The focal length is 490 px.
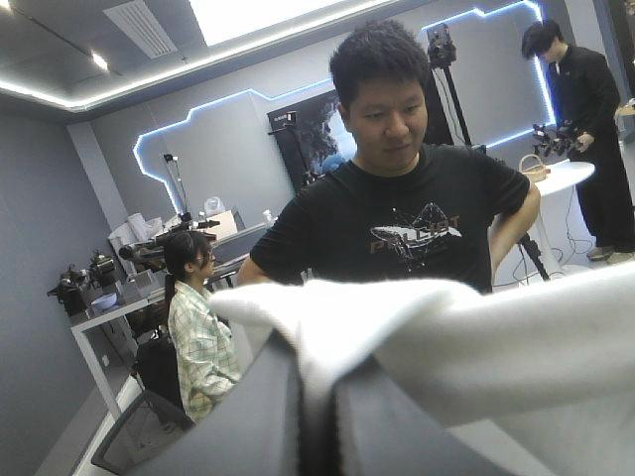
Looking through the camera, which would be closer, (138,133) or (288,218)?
(288,218)

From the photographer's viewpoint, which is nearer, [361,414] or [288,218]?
[361,414]

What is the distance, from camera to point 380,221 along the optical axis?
80.4 cm

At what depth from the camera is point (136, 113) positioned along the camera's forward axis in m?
4.456

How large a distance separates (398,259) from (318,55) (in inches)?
151.02

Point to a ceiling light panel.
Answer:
(269, 13)

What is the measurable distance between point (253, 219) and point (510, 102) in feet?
8.153

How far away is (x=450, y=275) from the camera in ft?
2.677

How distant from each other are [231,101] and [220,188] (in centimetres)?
79.2

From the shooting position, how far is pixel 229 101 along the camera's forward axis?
4.419m

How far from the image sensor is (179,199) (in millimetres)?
4478

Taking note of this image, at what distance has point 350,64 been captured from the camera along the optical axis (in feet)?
2.342

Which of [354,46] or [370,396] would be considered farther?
[354,46]

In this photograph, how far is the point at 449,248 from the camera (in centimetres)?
80.9

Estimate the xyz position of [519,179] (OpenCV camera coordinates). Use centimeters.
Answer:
(36.6, -6.0, 87.6)

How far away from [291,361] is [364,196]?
729 millimetres

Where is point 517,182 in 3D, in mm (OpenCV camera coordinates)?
(360, -54, 871)

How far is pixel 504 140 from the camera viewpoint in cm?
431.5
